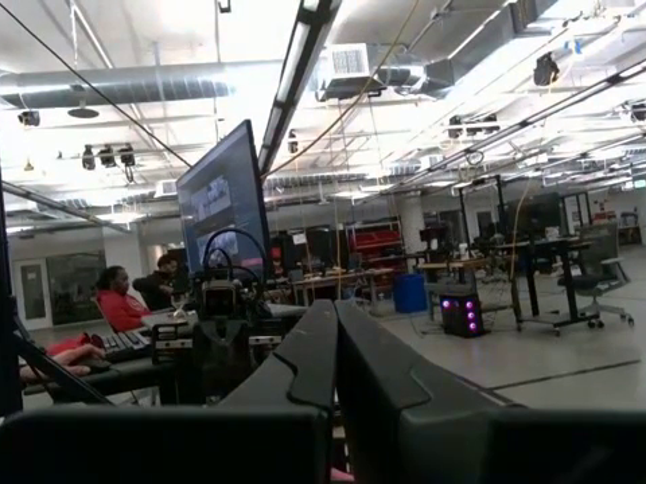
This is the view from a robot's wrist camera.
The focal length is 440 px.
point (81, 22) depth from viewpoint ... 10.3 feet
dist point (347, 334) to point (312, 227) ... 18.9 feet
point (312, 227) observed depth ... 19.2 feet
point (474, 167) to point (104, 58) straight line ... 15.0 feet
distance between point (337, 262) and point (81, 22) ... 12.9 feet
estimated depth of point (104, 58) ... 11.8 feet
